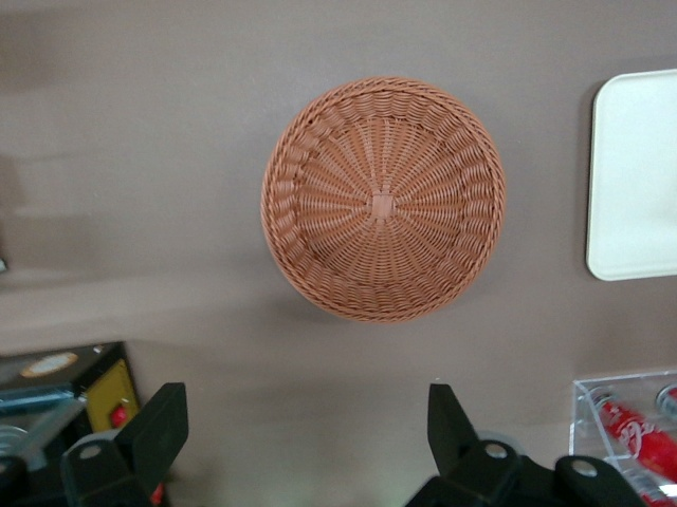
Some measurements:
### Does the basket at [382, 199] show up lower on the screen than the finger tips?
no

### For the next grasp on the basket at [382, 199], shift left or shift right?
right

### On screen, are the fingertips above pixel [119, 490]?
yes

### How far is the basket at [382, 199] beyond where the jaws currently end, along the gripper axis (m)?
0.383

